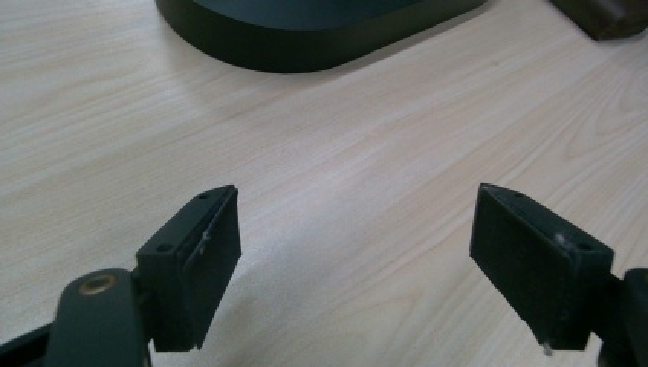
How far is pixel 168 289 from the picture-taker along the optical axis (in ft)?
0.216

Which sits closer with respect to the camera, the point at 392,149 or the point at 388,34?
the point at 392,149

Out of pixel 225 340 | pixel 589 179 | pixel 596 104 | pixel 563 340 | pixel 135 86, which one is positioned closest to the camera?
pixel 563 340

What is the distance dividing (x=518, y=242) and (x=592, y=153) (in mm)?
186

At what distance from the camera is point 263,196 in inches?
6.01

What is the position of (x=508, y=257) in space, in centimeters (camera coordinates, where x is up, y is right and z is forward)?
(-1.8, 4.5, 8.1)

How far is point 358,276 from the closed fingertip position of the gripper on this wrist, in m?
0.045

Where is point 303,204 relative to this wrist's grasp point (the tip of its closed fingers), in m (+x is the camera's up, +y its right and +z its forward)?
(-0.002, -0.019, 0.041)

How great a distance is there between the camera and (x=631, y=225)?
7.34 inches

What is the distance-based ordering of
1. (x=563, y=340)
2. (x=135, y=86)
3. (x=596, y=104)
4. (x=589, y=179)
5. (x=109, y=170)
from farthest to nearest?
(x=596, y=104)
(x=589, y=179)
(x=135, y=86)
(x=109, y=170)
(x=563, y=340)

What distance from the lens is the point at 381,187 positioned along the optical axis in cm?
16.7

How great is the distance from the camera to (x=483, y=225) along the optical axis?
0.300 ft

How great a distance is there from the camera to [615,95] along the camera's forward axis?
0.246 meters

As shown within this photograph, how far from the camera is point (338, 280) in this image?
0.463 feet

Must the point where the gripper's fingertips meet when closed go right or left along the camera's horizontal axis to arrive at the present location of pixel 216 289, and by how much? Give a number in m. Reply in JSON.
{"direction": "left", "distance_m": 0.036}

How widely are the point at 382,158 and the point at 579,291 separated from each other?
0.389 ft

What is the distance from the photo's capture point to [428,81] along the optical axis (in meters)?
0.212

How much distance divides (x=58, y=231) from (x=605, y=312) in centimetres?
17.1

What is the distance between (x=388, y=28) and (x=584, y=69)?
0.558ft

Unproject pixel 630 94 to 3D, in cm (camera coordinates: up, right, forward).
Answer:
(6.8, 23.3, 25.0)

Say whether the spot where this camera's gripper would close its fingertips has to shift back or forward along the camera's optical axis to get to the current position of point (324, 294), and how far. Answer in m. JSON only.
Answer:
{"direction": "forward", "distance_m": 0.024}

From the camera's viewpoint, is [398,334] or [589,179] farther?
[589,179]

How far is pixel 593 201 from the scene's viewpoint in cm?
19.0

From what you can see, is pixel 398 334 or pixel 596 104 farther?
pixel 596 104

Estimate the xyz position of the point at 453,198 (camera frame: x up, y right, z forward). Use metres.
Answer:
(-0.007, 0.067, 0.172)

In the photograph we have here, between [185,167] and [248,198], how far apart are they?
32 millimetres

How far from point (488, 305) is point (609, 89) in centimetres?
21.3
